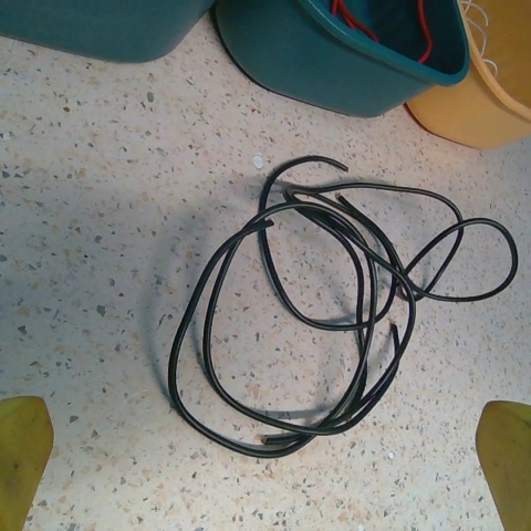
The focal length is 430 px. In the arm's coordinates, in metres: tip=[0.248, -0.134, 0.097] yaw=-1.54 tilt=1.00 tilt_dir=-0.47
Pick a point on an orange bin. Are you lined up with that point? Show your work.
Orange bin: pixel (493, 110)
Spot straight below the gripper: (125, 422)
Offset right in the picture ≈ 0.220 m
Offset up in the picture ≈ 0.209 m
Picture right, in the arm's axes = (cos(yaw), sin(yaw)) = (cos(-1.54), sin(-1.54)) = (0.031, -1.000)
Picture up, in the arm's axes = (-sin(yaw), cos(yaw)) = (1.000, 0.031)
Move = offset right · picture right + offset up · picture up = 0.220 · (0.031, -1.000) + 0.209 · (1.000, 0.031) = (0.216, -0.214) m
Target = tip + move = (0.248, -0.134) + (0.216, -0.214) = (0.464, -0.348) m
Length of the move = √(0.216² + (-0.214)²) = 0.304 m
Lined up (within 0.02 m)? 0.304 ≥ 0.02, so no
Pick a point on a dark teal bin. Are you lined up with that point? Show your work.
Dark teal bin: pixel (290, 44)
Spot straight below the gripper: (125, 422)
Offset right in the picture ≈ 0.045 m
Offset up in the picture ≈ 0.174 m
Picture right, in the arm's axes = (cos(yaw), sin(yaw)) = (cos(-1.54), sin(-1.54)) = (0.031, -1.000)
Picture up, in the arm's axes = (-sin(yaw), cos(yaw)) = (1.000, 0.031)
Move = offset right · picture right + offset up · picture up = 0.045 · (0.031, -1.000) + 0.174 · (1.000, 0.031) = (0.175, -0.040) m
Target = tip + move = (0.248, -0.134) + (0.175, -0.040) = (0.423, -0.174) m
Length of the move = √(0.175² + (-0.040)²) = 0.180 m
Lined up (within 0.02 m)? 0.180 ≥ 0.02, so no
